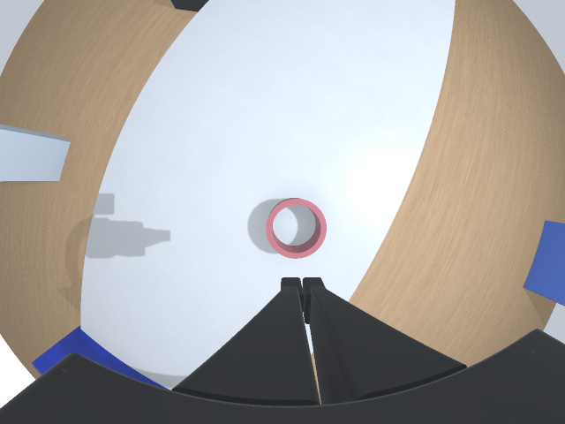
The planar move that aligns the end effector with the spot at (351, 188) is 11 cm right and 7 cm up.
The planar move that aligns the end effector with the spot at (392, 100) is 21 cm right and 25 cm up.
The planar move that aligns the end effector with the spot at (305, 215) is 3 cm right and 2 cm up.
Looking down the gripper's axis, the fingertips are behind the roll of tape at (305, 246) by 25 cm.
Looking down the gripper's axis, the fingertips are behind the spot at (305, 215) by 27 cm.
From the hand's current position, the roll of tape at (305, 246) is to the right.
